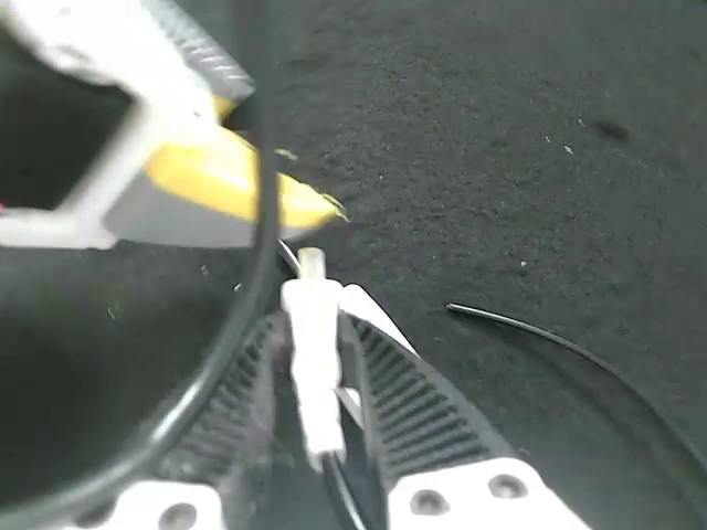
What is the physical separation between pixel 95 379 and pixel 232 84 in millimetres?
113

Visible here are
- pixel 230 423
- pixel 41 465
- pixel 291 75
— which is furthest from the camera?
pixel 291 75

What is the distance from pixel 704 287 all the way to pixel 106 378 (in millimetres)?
269

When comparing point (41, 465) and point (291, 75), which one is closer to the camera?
point (41, 465)

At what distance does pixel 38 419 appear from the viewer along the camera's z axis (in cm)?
17.0

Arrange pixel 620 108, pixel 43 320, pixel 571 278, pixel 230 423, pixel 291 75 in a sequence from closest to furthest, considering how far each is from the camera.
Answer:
pixel 230 423 < pixel 43 320 < pixel 571 278 < pixel 291 75 < pixel 620 108

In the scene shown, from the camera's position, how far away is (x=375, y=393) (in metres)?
0.100

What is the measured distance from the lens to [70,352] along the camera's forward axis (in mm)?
181

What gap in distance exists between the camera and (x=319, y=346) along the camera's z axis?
0.124 meters

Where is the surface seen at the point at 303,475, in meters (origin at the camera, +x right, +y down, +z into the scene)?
(-0.015, 0.076, 0.176)

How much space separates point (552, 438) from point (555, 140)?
0.156 m

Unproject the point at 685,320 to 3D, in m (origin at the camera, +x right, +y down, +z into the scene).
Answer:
(0.158, 0.030, 0.234)

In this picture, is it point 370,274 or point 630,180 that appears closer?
point 370,274

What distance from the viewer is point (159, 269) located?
7.91 inches

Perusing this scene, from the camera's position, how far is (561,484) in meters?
0.192

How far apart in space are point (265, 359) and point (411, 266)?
124mm

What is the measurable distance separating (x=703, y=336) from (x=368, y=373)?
20.5cm

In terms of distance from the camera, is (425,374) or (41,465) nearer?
(425,374)

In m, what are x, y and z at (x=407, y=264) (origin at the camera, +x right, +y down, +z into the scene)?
(0.026, 0.003, 0.222)

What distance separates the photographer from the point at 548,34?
1.018 feet

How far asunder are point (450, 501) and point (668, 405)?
7.42 inches

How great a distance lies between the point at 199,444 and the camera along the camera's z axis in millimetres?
85

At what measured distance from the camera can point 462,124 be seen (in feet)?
0.868
